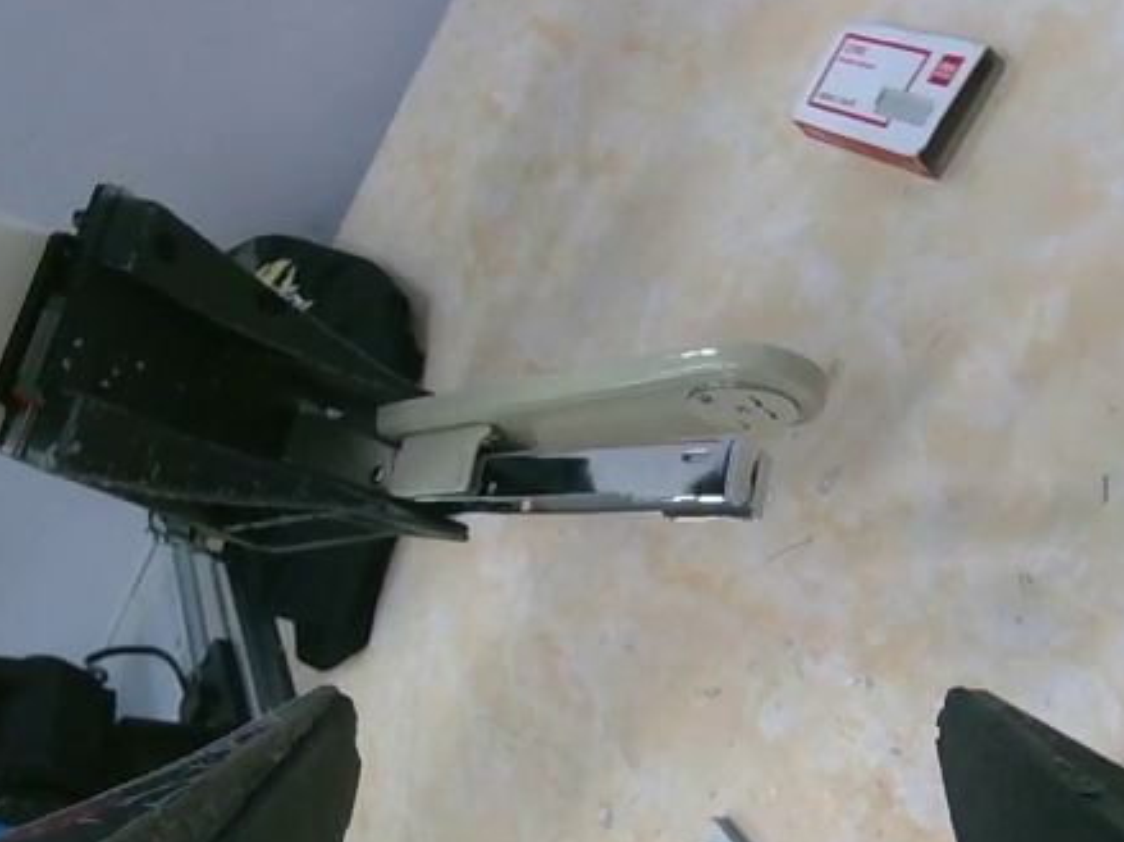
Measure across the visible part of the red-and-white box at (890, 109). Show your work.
Physical size ~ 4.2 cm
Edges: (875, 156), (915, 35)
Size in the image = sqrt((915 - 875)**2 + (156 - 35)**2) = 127 px
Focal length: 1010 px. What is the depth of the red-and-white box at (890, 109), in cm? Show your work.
Depth = focal length * physical size / size in the image = 1010 * 4.2 / 127 = 33.4 cm
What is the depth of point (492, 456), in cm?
29.3
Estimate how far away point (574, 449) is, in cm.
28.2
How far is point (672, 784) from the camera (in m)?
0.343
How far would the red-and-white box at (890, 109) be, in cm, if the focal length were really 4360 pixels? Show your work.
Depth = focal length * physical size / size in the image = 4360 * 4.2 / 127 = 144.2 cm
